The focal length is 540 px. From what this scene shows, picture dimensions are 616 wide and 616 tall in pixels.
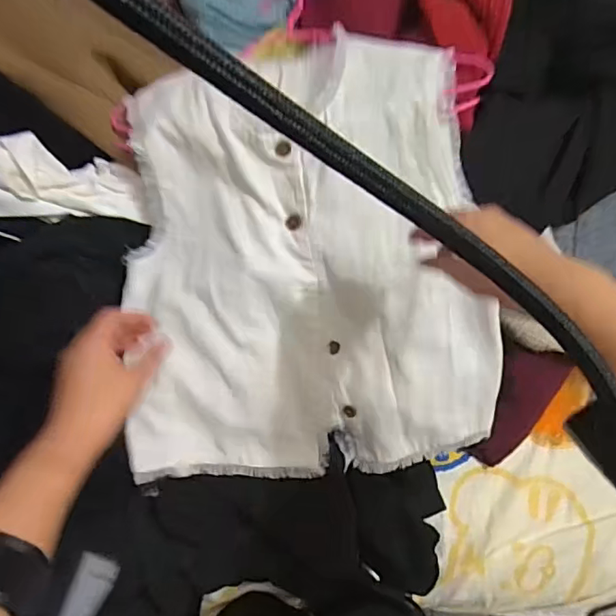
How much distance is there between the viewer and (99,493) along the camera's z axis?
74.7 cm

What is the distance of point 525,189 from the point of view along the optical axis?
61.1 cm

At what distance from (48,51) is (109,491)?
0.564m

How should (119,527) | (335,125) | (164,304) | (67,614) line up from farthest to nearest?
(119,527) → (164,304) → (335,125) → (67,614)

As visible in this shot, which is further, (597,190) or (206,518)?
(206,518)

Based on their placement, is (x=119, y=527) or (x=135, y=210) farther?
(x=119, y=527)

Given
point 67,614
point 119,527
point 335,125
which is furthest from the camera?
point 119,527

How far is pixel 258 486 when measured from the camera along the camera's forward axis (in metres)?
0.710

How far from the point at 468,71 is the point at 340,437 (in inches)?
18.16

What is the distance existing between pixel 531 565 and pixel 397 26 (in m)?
0.731

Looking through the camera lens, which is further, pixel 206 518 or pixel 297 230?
pixel 206 518

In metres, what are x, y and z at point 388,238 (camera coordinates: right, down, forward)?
(0.090, -0.077, 0.612)

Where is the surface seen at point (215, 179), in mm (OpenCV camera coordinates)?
(-107, -147, 627)

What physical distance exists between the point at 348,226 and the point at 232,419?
0.879 feet

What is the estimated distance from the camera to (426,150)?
59.1cm

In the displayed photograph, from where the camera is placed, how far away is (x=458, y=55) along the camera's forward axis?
0.611 m

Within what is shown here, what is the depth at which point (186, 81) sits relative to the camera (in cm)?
61.5

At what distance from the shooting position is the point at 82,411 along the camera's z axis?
1.275 ft

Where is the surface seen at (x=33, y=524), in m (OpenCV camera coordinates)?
(-0.171, 0.135, 0.333)

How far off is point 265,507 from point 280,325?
254mm

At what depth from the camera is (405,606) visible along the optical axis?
27.08 inches

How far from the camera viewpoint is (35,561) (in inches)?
12.84

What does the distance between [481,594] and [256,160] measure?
2.165ft
